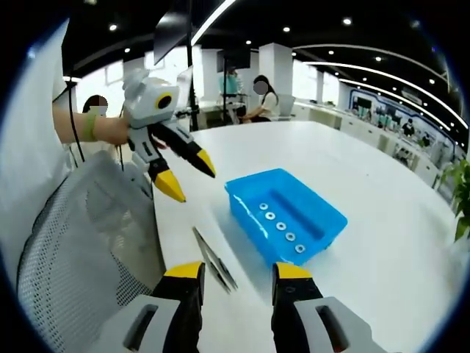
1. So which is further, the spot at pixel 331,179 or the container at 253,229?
the spot at pixel 331,179
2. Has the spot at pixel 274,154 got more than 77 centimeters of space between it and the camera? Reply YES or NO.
NO
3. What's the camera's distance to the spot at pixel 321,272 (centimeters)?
about 16.9 centimeters
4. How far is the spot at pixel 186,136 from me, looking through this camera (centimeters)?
about 23.4 centimeters
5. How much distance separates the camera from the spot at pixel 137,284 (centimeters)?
about 14.4 centimeters
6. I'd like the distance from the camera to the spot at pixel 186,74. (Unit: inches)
about 26.0 inches
